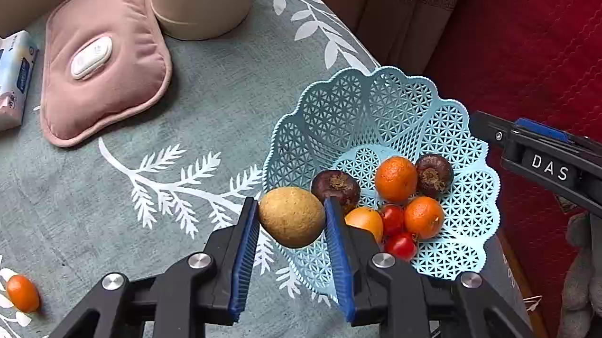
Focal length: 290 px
Prompt: For a two-finger grasp, how wide is the yellow-brown round fruit located at <292, 214>? Tell me briefly.
Response: 0.027 meters wide.

Prompt: which is nearer, the yellow-brown round fruit located at <292, 214> or the orange located at <395, 180>
Tell me briefly.
Response: Closer: the yellow-brown round fruit

Prompt: what is distance between the orange located at <395, 180> and the yellow-brown round fruit located at <292, 214>
Tell me briefly.
Response: Close to 0.150 meters.

